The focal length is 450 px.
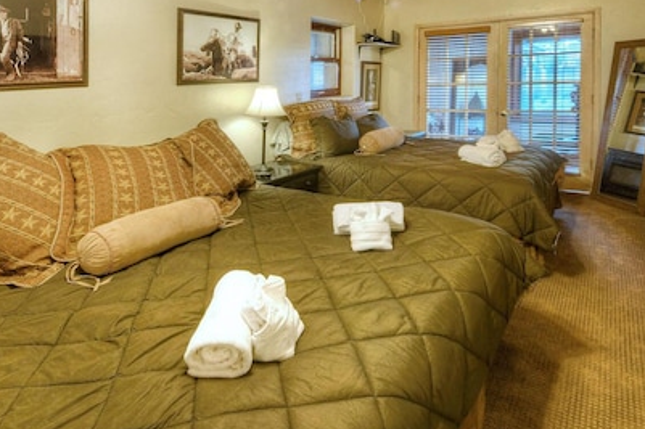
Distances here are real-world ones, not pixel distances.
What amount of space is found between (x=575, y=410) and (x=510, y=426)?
11.3 inches

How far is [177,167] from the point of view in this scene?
226 centimetres

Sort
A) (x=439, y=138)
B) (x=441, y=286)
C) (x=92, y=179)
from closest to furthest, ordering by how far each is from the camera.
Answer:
(x=441, y=286)
(x=92, y=179)
(x=439, y=138)

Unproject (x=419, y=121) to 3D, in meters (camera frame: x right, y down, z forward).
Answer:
(1.20, -1.17, 5.53)

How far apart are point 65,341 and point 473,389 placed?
1.08 metres

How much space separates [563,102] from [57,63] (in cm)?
462

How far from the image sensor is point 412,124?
5562 mm

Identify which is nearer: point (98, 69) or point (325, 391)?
point (325, 391)

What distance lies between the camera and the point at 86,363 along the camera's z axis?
1.09 meters

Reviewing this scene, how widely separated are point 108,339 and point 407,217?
1279mm

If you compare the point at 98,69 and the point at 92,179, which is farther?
the point at 98,69

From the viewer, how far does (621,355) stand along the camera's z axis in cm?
213

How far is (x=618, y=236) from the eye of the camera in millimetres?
3636

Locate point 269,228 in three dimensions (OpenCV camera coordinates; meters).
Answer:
(-0.23, 0.05, 1.99)

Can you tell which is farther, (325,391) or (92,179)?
(92,179)

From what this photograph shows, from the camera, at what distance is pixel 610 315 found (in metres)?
2.47

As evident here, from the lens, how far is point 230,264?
5.33 feet

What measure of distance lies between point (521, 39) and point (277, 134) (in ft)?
9.74

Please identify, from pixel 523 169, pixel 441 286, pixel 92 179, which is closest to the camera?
pixel 441 286

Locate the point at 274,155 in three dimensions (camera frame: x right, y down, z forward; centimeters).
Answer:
(-40, -51, 379)

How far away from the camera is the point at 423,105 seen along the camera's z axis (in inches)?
215

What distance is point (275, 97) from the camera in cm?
329

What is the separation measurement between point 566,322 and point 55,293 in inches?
91.8
